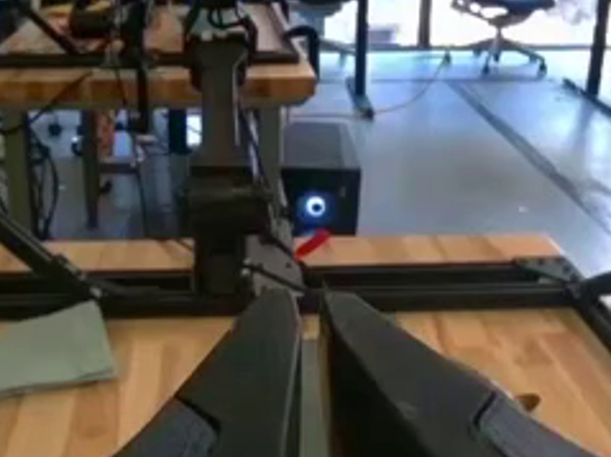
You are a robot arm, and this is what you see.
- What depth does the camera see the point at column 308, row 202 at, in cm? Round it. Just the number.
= 219
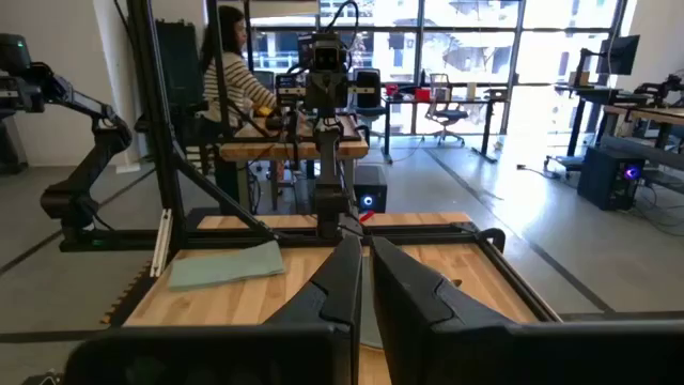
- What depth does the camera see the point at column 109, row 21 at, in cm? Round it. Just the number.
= 330
